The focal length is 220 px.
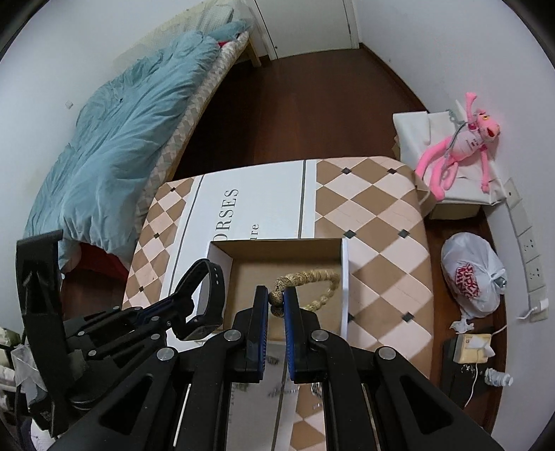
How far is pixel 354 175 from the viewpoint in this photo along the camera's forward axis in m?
0.352

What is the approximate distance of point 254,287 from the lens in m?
0.309

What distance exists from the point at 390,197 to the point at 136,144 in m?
0.614

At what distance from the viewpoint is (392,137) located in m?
0.934

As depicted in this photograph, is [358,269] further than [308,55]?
No

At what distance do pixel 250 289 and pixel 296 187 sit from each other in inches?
7.36

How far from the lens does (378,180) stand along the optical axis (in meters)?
0.334

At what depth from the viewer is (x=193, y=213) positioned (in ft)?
1.356

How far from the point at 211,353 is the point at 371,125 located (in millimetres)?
1226

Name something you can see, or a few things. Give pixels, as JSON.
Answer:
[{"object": "beaded bracelet", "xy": [312, 283]}]

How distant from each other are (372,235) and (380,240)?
0.55 inches

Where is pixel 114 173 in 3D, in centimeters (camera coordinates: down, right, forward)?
(-13.2, -39.8, 41.3)

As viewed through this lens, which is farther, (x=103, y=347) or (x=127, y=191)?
(x=127, y=191)

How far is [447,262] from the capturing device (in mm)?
534

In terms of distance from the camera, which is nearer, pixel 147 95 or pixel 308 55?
pixel 147 95

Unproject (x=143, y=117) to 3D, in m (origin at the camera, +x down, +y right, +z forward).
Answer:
(-0.344, -0.416, 0.525)

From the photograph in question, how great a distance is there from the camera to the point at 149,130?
0.515m

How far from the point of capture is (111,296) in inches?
38.98
